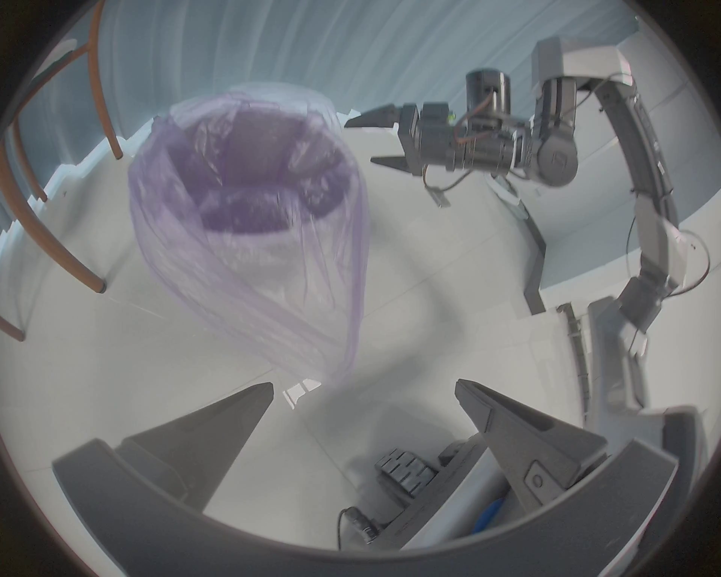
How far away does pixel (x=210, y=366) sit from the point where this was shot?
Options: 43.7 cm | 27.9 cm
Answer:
27.9 cm
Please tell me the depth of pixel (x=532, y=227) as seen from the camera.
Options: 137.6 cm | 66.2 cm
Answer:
137.6 cm
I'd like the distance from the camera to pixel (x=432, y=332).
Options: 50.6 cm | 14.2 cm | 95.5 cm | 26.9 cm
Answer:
50.6 cm
